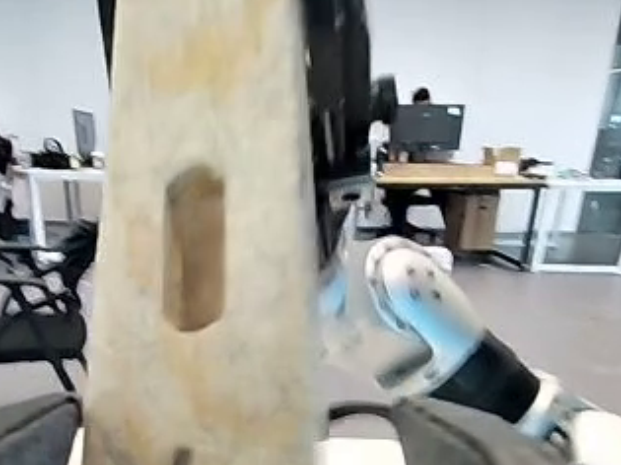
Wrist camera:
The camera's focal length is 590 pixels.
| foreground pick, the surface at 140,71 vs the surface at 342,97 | The surface at 140,71. |
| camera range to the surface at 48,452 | 75mm. |
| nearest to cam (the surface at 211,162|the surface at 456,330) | The surface at 211,162. |
